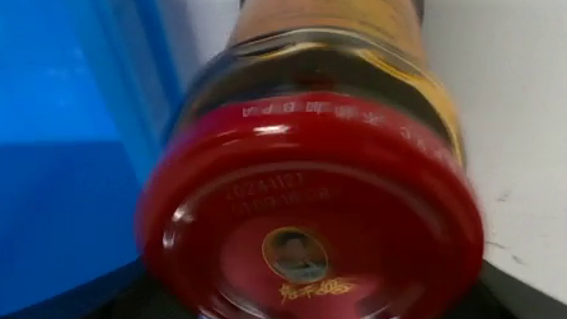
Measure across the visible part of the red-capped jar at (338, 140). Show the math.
True size ≈ 6.0 cm
Opposite edges: (199, 77), (476, 204)
Apparent size = sqrt((476 - 199)^2 + (204 - 77)^2) = 305 px
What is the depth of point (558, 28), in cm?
20.3
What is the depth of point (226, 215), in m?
0.087
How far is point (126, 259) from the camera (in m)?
0.185
